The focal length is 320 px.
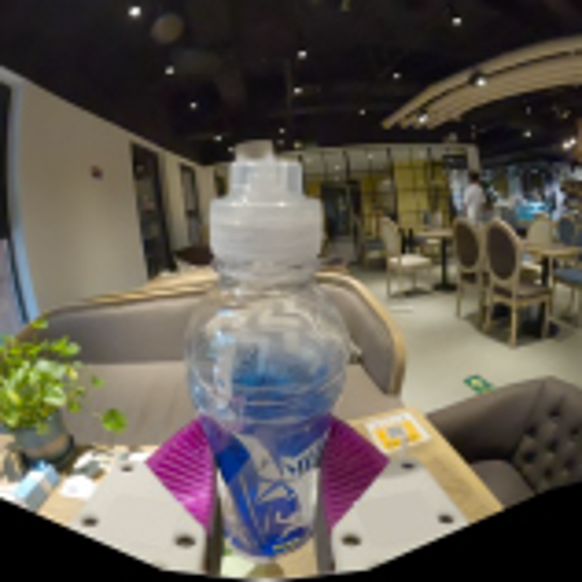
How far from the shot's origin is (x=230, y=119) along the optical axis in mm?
4880

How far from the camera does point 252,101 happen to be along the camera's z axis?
451.5 centimetres

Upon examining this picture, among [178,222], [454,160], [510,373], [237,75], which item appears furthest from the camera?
[454,160]

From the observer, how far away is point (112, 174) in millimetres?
2755

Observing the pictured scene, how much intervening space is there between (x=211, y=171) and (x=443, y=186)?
4.99m

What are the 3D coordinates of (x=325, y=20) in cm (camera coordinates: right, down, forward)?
(42.0, -271.7, 233.7)

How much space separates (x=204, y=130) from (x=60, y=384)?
5342mm

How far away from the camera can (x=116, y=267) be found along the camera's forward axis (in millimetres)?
2762

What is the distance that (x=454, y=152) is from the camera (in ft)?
19.32

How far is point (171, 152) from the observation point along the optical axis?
4.55 metres

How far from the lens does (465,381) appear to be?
1857 mm

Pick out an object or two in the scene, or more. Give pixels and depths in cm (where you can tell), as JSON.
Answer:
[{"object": "potted plant", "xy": [16, 377], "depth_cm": 39.0}, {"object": "clear plastic water bottle", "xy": [267, 377]}]

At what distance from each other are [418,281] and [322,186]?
2.92 meters

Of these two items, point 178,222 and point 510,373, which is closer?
point 510,373

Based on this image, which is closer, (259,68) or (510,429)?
(510,429)

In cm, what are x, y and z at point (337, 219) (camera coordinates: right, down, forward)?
(94.1, -144.5, 635.5)

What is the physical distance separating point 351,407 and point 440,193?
21.540 ft

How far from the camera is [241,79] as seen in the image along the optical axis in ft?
11.74
